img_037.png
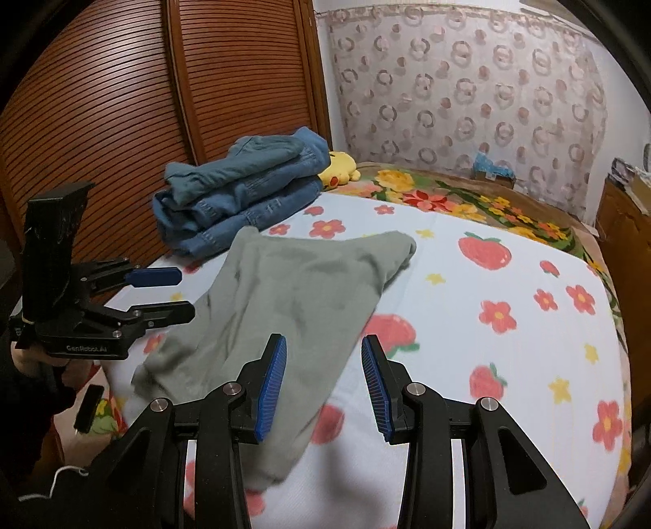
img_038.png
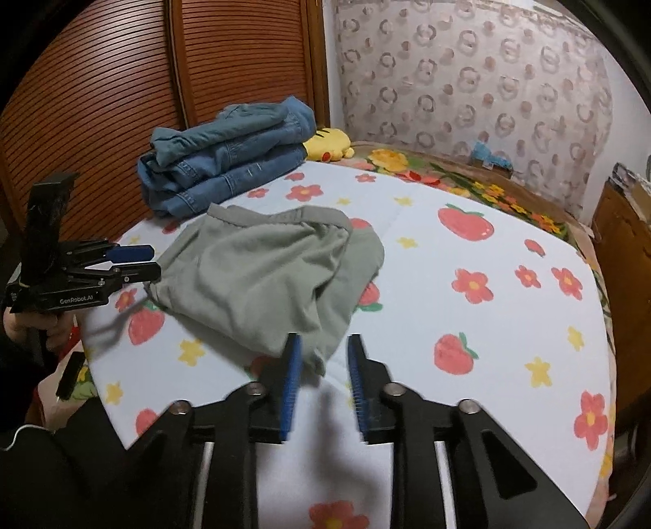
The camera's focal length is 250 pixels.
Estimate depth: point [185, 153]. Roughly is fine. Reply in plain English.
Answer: Point [185, 153] lies at roughly 0.29 m from the camera.
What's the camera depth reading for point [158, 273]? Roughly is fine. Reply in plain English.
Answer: In camera coordinates, point [158, 273] has a depth of 0.21 m.
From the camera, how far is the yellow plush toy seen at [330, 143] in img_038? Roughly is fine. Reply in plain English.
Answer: From where the picture was taken, the yellow plush toy seen at [330, 143] in img_038 is about 1.04 m away.
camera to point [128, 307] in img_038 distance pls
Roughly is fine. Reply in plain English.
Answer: The camera is separated from point [128, 307] in img_038 by 0.22 m.
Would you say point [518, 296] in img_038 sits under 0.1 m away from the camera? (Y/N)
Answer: N
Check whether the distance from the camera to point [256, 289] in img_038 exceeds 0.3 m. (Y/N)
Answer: N
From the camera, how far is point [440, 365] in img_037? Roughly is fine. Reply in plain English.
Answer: The distance between the lens and point [440, 365] in img_037 is 0.18 m.
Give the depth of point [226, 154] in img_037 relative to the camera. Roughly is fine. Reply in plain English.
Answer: The estimated depth of point [226, 154] in img_037 from the camera is 0.82 m.
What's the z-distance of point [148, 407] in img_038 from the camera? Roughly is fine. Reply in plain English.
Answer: Point [148, 407] in img_038 sits 0.15 m from the camera.
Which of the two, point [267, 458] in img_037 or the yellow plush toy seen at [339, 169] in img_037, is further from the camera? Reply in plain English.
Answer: Of point [267, 458] in img_037 and the yellow plush toy seen at [339, 169] in img_037, the one farther from the camera is the yellow plush toy seen at [339, 169] in img_037.
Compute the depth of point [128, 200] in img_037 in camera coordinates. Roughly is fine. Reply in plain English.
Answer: The depth at point [128, 200] in img_037 is 0.60 m.
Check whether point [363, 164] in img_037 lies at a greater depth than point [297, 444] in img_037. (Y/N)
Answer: Y
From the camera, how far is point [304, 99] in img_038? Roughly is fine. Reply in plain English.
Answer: Looking through the camera, point [304, 99] in img_038 is about 1.05 m away.
